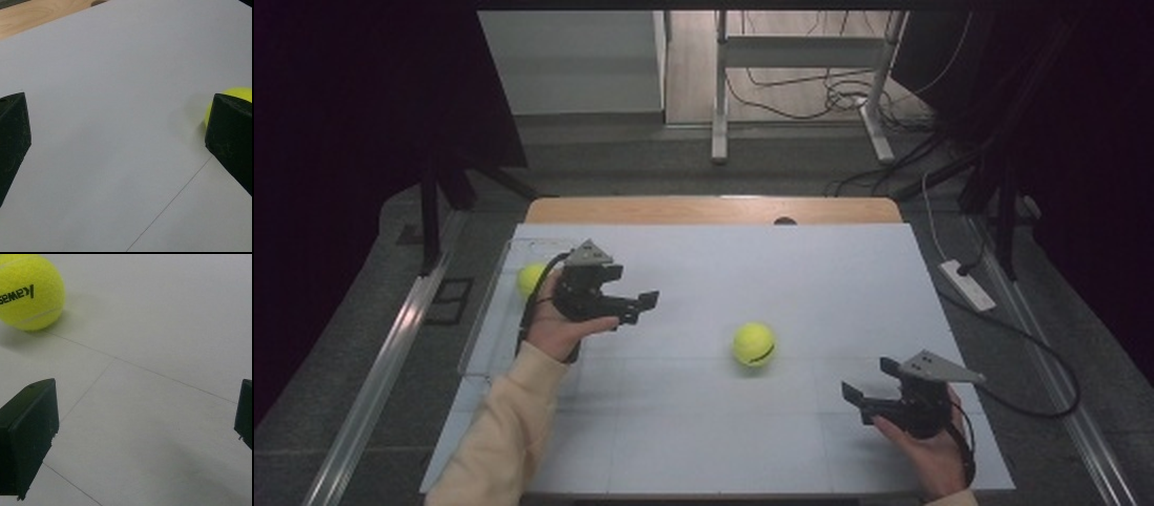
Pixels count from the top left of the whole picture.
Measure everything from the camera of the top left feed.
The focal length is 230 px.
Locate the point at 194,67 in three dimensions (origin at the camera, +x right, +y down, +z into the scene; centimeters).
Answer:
(10.1, -8.7, 34.9)

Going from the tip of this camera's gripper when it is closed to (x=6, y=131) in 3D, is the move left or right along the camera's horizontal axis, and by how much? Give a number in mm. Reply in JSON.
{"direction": "left", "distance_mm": 37}

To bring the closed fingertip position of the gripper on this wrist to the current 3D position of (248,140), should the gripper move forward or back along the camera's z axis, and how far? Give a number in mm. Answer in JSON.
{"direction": "back", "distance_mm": 24}

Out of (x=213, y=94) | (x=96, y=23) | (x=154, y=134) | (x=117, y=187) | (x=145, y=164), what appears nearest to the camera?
(x=117, y=187)

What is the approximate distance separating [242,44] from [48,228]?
415 millimetres

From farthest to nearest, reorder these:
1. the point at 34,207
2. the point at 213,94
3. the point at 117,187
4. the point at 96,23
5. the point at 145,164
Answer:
the point at 96,23 → the point at 213,94 → the point at 145,164 → the point at 117,187 → the point at 34,207

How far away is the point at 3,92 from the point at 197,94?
0.246m

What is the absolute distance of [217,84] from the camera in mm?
338

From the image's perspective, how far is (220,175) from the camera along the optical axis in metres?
0.253

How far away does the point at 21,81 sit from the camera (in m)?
0.269

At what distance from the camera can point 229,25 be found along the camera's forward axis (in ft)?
1.446

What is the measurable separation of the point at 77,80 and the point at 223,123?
226 mm

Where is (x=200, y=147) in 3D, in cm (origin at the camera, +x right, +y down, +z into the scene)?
(8.3, 2.5, 26.8)

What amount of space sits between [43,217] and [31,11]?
0.356 m

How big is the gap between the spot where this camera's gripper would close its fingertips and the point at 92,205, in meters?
0.125

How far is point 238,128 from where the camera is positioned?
8.7 centimetres

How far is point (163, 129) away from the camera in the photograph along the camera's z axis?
0.890 ft

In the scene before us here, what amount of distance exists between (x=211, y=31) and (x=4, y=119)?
1.394ft

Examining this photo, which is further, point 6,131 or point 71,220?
point 71,220

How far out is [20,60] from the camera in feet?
0.946

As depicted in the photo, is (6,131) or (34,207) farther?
(34,207)

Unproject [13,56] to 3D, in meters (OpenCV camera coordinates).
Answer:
(-0.150, -0.093, 0.290)

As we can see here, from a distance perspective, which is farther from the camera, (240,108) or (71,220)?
(71,220)

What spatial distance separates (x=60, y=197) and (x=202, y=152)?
0.161 metres

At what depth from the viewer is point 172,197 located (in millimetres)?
226

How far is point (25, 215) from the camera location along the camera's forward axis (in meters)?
0.186

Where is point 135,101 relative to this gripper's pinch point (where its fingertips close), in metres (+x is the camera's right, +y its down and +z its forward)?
(0.018, -0.026, 0.180)
